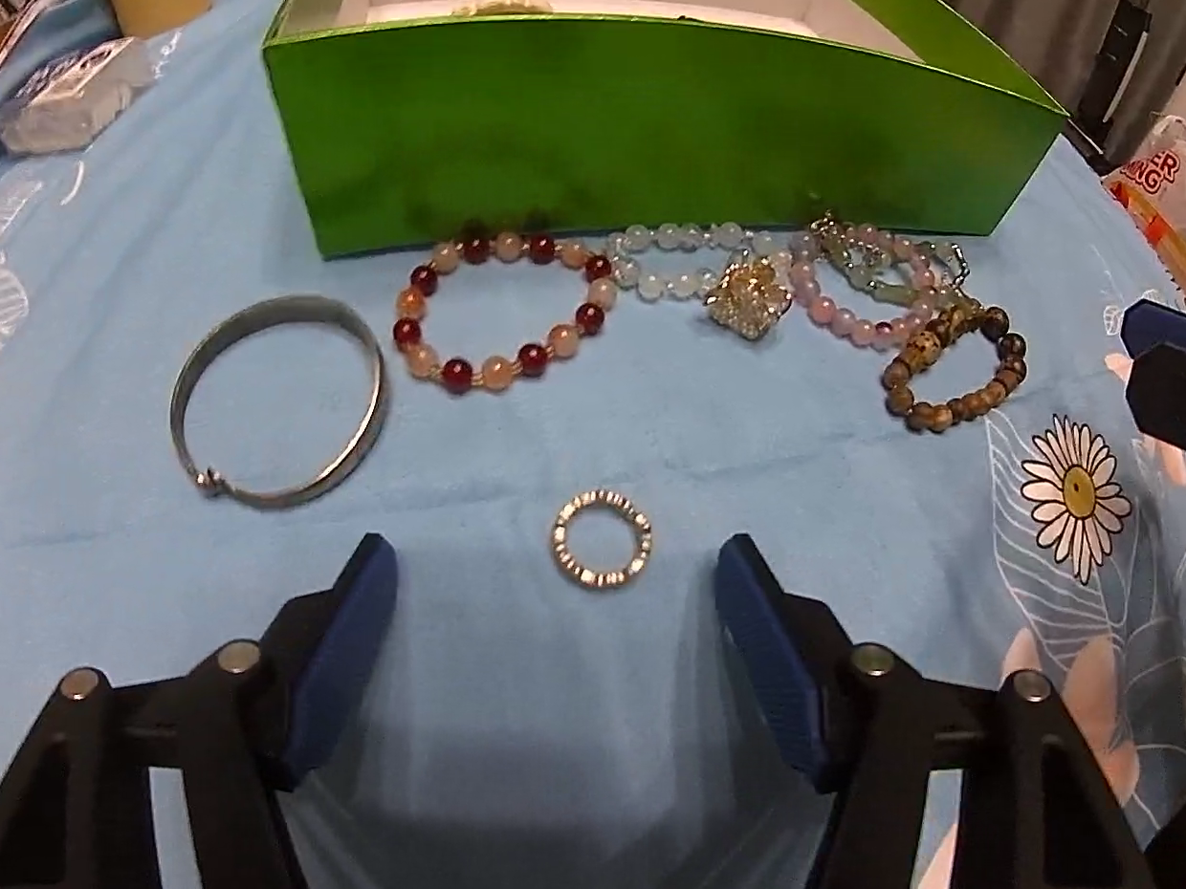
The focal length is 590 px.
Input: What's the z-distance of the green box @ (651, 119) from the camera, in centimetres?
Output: That's 14 centimetres.
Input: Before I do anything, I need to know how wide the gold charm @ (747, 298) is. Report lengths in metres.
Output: Just about 0.02 metres.
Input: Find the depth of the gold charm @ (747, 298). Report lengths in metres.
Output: Close to 0.16 metres.
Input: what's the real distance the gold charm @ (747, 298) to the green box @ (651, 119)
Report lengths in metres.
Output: roughly 0.06 metres
